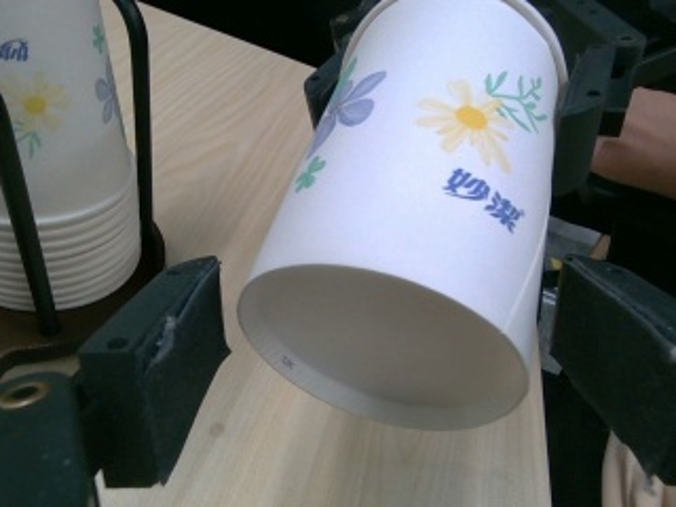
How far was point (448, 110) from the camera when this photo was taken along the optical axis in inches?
3.47

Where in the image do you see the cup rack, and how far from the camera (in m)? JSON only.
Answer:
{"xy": [3, 159], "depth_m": 0.130}

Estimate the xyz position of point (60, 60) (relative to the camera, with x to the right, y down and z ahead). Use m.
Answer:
(-0.085, -0.059, 0.140)

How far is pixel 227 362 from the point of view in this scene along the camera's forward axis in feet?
0.706

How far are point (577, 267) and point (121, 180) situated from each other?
16.9 centimetres

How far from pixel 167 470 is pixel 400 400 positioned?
0.049 metres

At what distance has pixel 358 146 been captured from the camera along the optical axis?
8.6cm

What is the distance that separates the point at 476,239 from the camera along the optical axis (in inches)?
2.98

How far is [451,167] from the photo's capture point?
3.19 inches

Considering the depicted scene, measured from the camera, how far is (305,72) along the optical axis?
476 millimetres

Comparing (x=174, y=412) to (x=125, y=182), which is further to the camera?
(x=125, y=182)

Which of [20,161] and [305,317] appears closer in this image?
[305,317]

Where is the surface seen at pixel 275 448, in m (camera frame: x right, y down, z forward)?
(-0.026, 0.082, 0.192)

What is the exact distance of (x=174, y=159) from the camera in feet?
1.032

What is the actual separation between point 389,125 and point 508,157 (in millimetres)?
23

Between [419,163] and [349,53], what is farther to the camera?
[349,53]

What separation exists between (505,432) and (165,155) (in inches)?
10.67

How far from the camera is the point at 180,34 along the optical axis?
0.466 metres
